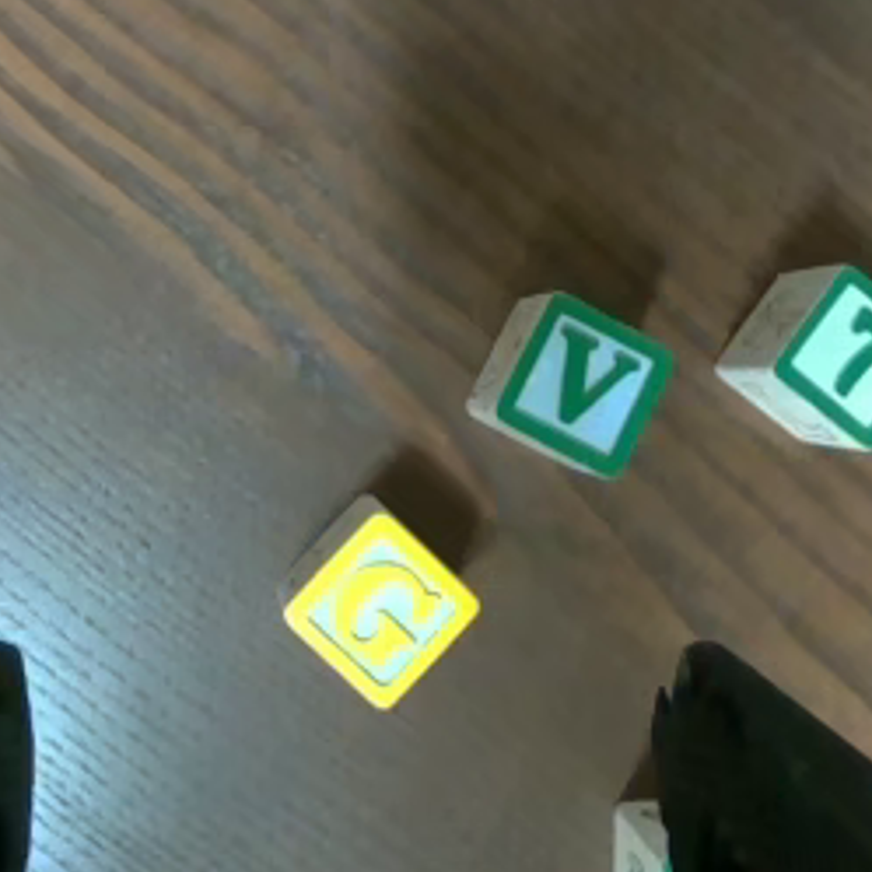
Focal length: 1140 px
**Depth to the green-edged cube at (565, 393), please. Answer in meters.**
Depth: 0.237 meters.

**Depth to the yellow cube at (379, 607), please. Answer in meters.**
Depth: 0.232 meters.

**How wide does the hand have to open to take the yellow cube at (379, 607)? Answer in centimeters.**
Roughly 3.3 centimeters.

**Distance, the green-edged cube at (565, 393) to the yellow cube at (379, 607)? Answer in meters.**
~0.058 meters

